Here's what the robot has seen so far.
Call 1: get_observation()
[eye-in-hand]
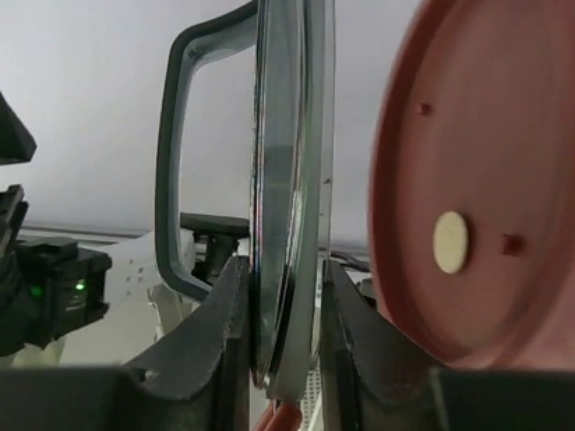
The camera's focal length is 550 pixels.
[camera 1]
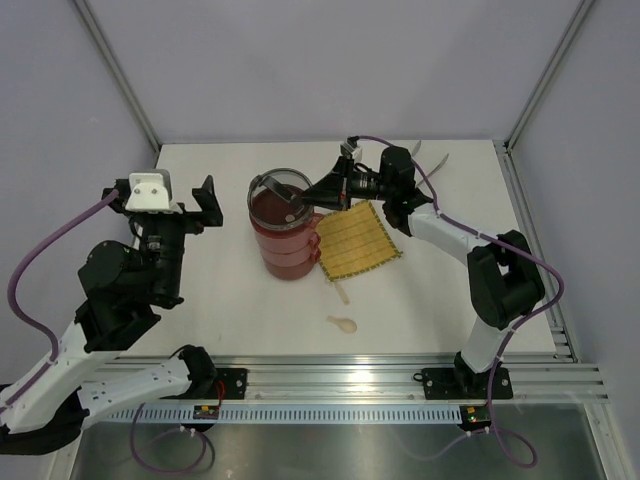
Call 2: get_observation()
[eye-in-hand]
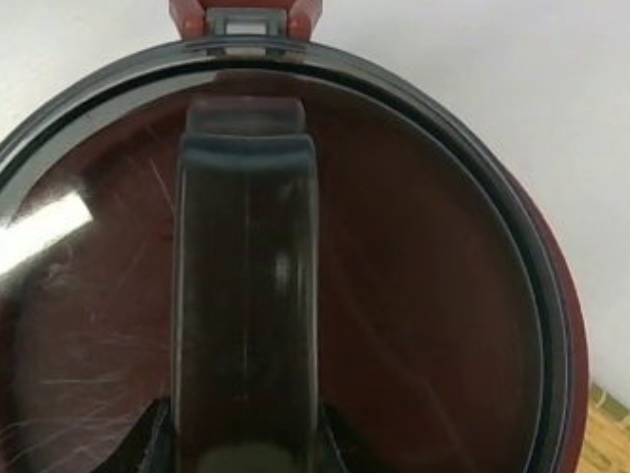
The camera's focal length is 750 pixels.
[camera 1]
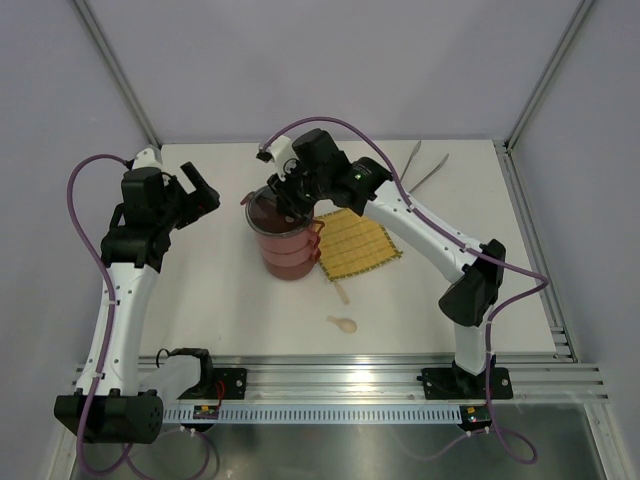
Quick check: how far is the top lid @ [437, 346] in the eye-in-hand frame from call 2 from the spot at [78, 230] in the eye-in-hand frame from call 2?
Around 0.082 m.
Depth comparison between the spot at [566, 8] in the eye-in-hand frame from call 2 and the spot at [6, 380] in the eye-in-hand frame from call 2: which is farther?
The spot at [566, 8] in the eye-in-hand frame from call 2.
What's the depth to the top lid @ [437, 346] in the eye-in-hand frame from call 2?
Around 0.161 m.
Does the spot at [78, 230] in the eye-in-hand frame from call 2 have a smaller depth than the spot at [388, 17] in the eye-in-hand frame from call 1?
Yes.
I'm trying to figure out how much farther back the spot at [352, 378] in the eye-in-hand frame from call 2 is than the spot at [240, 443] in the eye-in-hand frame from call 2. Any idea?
Around 0.044 m.
